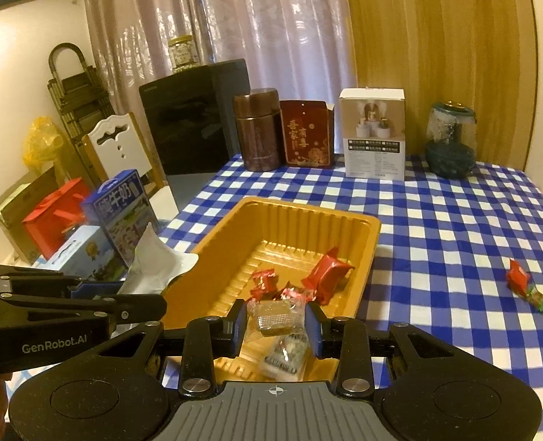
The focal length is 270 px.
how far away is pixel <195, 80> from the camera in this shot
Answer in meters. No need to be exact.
It's roughly 0.76 m from the lens.
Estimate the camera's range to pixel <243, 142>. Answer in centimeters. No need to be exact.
Depth: 65 cm.
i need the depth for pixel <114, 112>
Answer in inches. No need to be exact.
The camera is 74 in from pixel <114, 112>.
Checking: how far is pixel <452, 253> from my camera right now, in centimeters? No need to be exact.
About 35 cm from the camera.
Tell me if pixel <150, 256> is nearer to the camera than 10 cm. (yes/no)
no
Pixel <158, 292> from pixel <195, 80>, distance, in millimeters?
I'd say 784 mm.
